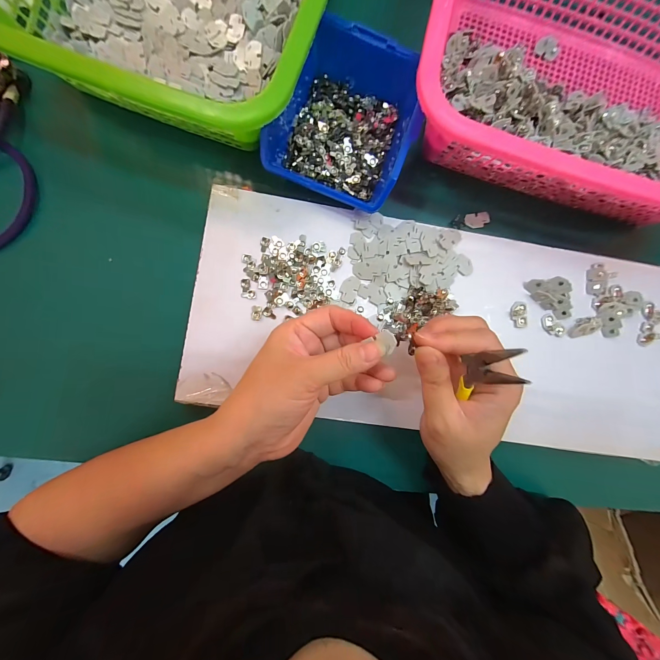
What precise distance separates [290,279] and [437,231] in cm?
15.5

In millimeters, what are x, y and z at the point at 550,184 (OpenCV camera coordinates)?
(215, -141, 271)

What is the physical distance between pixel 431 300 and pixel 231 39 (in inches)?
12.59

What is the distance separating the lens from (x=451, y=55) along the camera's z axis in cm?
30.5

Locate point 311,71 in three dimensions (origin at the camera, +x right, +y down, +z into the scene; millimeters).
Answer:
(-18, -252, 272)

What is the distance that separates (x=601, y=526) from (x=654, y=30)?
804mm

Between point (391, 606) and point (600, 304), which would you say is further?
point (600, 304)

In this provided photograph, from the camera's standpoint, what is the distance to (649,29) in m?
0.305

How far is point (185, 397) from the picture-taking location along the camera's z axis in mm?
255

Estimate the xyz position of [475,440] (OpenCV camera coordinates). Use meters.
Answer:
(0.098, 0.074, 0.187)

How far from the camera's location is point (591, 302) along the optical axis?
29.3 centimetres

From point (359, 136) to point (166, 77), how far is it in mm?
182

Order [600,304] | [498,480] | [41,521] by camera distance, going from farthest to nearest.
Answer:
[600,304], [498,480], [41,521]

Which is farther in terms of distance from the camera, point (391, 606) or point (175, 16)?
point (175, 16)

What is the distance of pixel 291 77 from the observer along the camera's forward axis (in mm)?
207

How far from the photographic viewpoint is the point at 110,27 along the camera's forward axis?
10.02 inches

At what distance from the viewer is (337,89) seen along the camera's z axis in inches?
10.97

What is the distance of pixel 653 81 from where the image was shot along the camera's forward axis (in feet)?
1.073

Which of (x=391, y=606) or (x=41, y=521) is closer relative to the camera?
(x=391, y=606)

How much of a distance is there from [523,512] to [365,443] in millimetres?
148

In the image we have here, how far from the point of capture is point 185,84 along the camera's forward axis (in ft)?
0.823

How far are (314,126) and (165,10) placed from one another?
179 millimetres

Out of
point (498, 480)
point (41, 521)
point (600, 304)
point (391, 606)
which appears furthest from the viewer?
point (600, 304)
